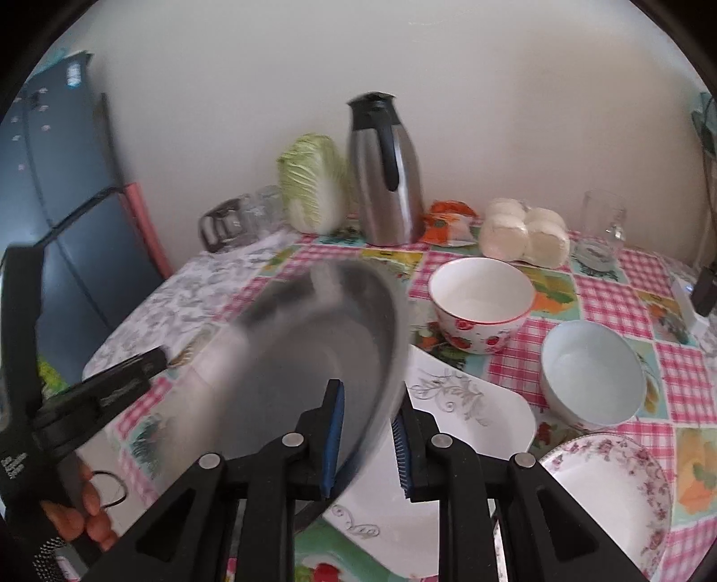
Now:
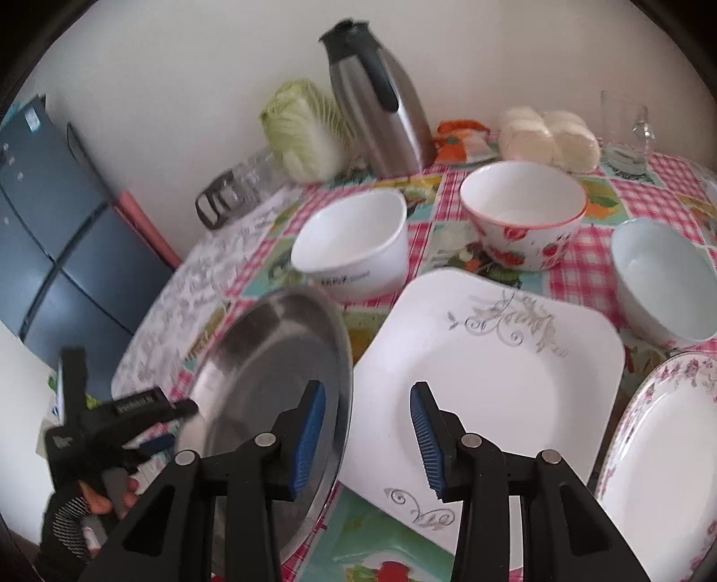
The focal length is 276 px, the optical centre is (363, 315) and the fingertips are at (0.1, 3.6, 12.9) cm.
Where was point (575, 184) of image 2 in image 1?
[530, 286]
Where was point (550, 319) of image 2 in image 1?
[479, 396]
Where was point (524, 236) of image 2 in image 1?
[470, 328]
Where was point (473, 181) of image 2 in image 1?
[442, 273]
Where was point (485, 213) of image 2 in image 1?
[443, 304]
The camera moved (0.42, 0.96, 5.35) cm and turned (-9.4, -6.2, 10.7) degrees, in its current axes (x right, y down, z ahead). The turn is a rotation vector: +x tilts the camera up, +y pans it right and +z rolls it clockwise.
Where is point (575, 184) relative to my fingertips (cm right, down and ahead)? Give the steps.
Match in image 1: (530, 286)
Lens distortion: too large to triangulate
Depth ≈ 16.3 cm
Right of the camera ≈ 18.1 cm
Down from the camera ≈ -11.2 cm
From the fingertips = (right, down, depth) - fingertips = (18.1, -11.2, 16.3) - (0.1, 3.6, 12.9) = (18.0, -14.8, 3.4) cm
Would closing now pinch that exact spot? no
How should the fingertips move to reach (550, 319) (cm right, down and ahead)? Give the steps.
Match in image 1: (479, 396)
Lens distortion: too large to triangulate
Depth ≈ 15.5 cm
Right of the camera ≈ 12.6 cm
Down from the camera ≈ 0.2 cm
From the fingertips = (right, down, depth) - fingertips = (12.6, 0.2, 15.5) - (0.1, 3.6, 12.9) = (12.5, -3.4, 2.6) cm
Would closing now pinch that exact spot? no
